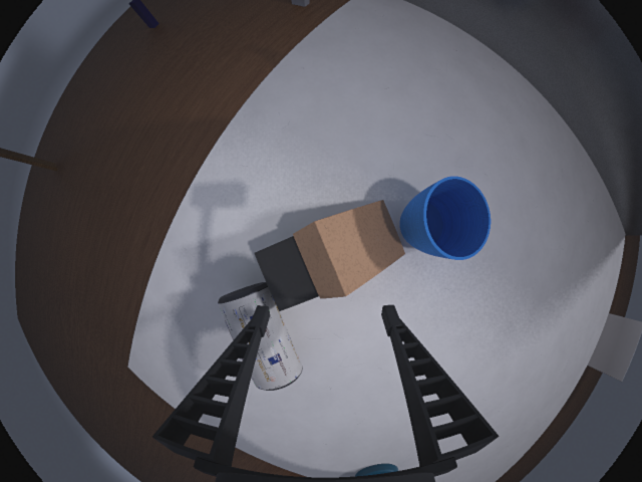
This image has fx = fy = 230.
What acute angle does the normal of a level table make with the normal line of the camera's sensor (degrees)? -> approx. 2 deg
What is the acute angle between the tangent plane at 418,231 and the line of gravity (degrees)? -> approx. 1 deg
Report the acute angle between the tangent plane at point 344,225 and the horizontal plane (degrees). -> approx. 40 deg
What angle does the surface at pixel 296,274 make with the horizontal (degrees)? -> approx. 0 deg
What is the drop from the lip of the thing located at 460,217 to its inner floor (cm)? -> approx. 8.9 cm
